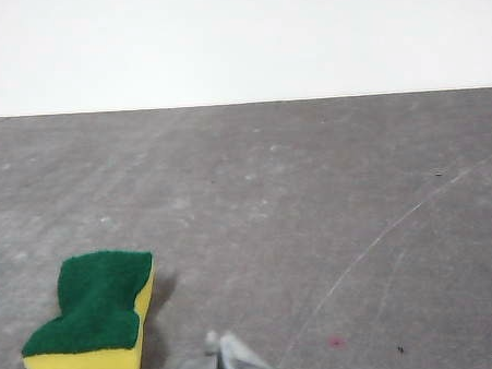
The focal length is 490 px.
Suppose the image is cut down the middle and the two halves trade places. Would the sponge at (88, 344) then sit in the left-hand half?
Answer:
No
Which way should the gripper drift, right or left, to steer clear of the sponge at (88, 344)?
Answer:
Right
